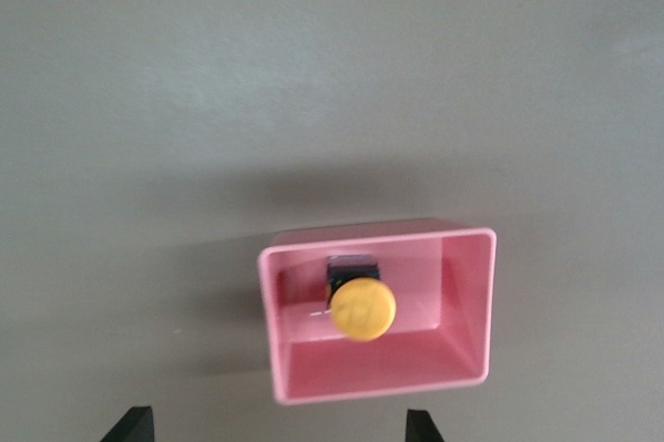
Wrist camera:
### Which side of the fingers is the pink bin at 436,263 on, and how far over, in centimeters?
right 10.9

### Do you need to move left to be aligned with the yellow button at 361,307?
No.

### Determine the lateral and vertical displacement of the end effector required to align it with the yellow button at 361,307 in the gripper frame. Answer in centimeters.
right 4.1, then up 2.3

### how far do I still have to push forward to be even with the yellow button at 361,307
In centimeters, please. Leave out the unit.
9.4

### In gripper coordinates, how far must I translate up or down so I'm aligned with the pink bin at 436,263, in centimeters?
up 4.0

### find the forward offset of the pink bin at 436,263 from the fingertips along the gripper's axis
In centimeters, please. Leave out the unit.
17.6

